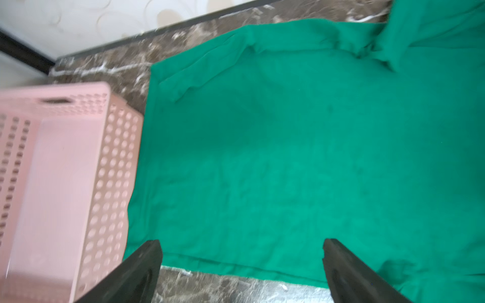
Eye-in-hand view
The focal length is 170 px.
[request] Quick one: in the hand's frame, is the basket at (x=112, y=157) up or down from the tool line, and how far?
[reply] Down by 3.1 centimeters.
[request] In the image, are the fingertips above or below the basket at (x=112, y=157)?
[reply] Below.
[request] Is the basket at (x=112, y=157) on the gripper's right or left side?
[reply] Left.
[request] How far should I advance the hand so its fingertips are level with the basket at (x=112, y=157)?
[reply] Approximately 15.6 centimeters.
